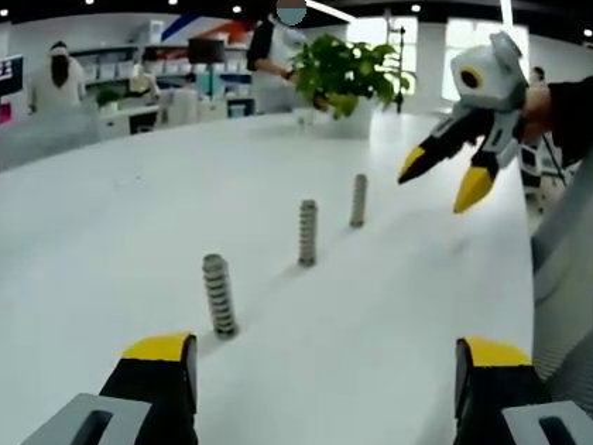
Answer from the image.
lens-to-point at x=134, y=283 distance (meters) = 0.23
range to the point at x=590, y=153 (meters) = 0.22
nearer to lens (the point at x=126, y=373 / the point at x=106, y=21) = point at x=126, y=373
depth of the point at x=247, y=332 (meters) = 0.19
the point at x=380, y=202 compared to the point at x=96, y=293, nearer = point at x=96, y=293
the point at x=380, y=202–the point at x=590, y=153 distance (meters) = 0.30
range the point at x=134, y=283 to the point at x=96, y=293 (meters) = 0.04
